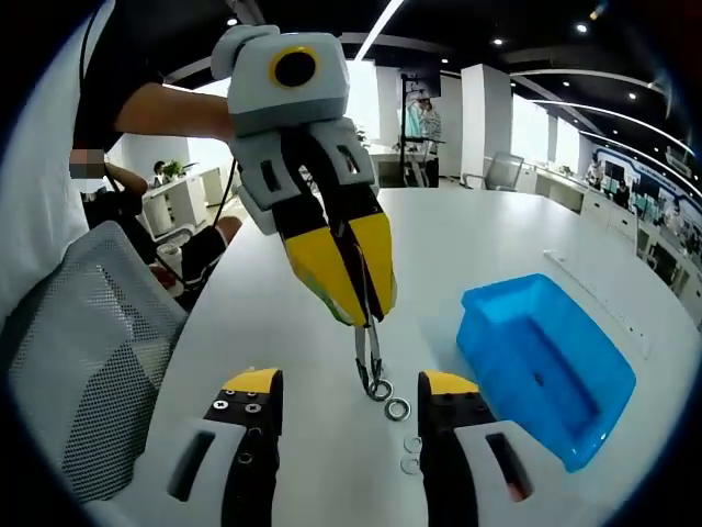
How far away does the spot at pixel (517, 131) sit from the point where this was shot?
3.119 m
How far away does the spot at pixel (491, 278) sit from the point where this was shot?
0.272 m
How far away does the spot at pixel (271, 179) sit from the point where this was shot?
0.111 m
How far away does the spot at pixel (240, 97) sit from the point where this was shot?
0.093 m
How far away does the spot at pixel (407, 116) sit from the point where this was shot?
1.535 m
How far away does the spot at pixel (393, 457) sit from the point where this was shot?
0.112 m
